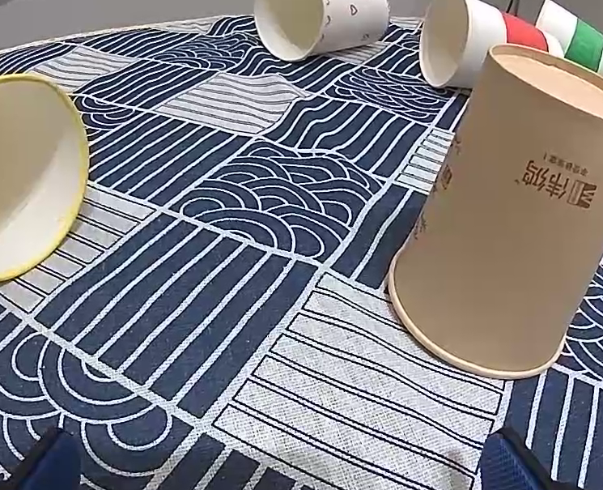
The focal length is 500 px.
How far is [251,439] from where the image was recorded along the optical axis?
127 mm

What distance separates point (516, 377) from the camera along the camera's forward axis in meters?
0.147

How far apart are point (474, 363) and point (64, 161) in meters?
0.169

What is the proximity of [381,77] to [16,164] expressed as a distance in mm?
255

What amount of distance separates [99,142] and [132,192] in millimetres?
58

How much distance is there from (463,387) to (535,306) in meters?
0.034

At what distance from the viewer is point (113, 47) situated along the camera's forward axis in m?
0.377

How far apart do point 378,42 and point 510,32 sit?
139mm

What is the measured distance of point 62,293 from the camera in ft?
0.535

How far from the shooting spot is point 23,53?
36.9 cm

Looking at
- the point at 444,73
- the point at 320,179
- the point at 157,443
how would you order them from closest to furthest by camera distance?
the point at 157,443
the point at 320,179
the point at 444,73

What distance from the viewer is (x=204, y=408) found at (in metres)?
0.134

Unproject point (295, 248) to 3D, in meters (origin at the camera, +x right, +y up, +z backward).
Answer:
(-0.002, -0.001, -0.188)

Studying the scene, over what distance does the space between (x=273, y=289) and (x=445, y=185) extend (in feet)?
0.227

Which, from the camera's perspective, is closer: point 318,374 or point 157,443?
point 157,443

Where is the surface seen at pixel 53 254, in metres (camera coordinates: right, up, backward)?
(-0.097, -0.002, -0.179)

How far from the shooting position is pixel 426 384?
0.474ft

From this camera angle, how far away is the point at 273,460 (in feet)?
0.403

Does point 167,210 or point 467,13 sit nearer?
point 167,210

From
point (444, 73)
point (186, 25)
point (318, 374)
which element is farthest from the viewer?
point (186, 25)

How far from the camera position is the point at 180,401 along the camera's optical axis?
13.5 centimetres

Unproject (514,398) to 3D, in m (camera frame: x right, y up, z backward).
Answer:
(0.068, -0.047, -0.142)
